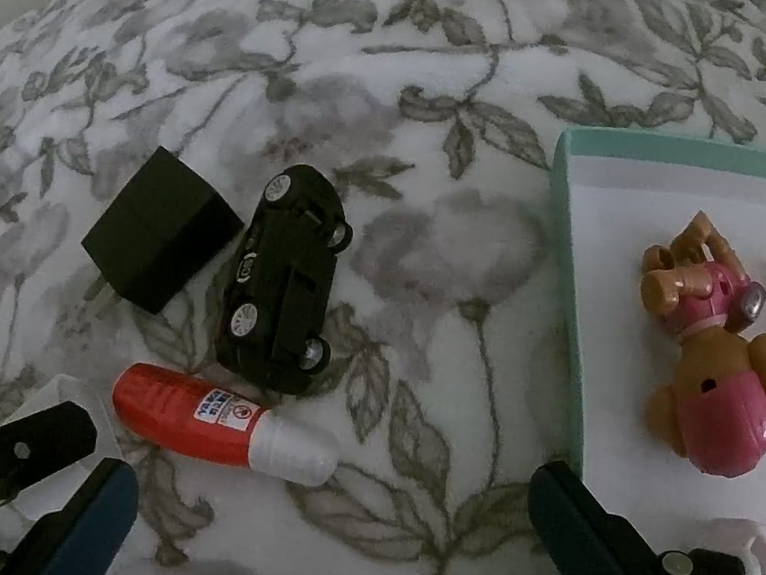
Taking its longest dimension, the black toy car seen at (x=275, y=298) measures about 7.4 cm.
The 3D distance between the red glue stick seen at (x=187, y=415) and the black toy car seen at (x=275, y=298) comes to 4.5 cm.
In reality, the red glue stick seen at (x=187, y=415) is 2.2 cm wide.
